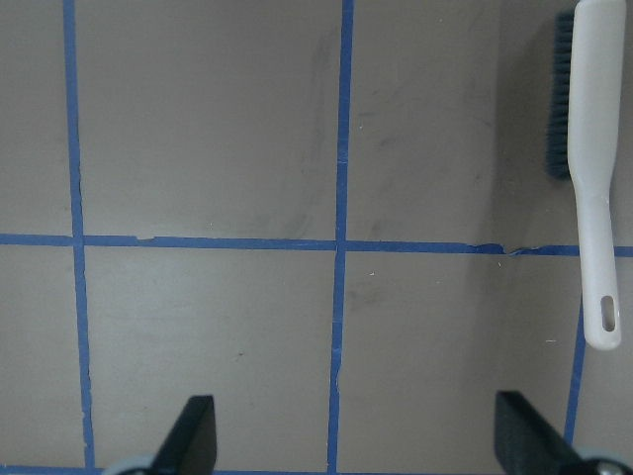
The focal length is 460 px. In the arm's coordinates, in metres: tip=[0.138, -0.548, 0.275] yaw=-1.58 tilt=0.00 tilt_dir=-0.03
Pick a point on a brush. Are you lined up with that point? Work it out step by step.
Brush: pixel (589, 34)
Spot straight below the gripper: (332, 273)
Gap right in the image ≈ 0.200 m
Gap up in the image ≈ 0.194 m
Image right, in the arm's axes = (cos(yaw), sin(yaw)) = (cos(-1.58), sin(-1.58)) = (-0.009, -1.000)
Image up, in the arm's axes = (-sin(yaw), cos(yaw)) = (1.000, -0.009)
Move = gap right × image right + gap up × image up = 0.200 × (-0.009, -1.000) + 0.194 × (1.000, -0.009) = (0.192, -0.202) m
Target = tip + move = (0.138, -0.548) + (0.192, -0.202) = (0.330, -0.750) m
Distance to move = √(0.192² + (-0.202)²) = 0.279 m
Lined up (within 0.02 m)? 0.279 ≥ 0.02, so no
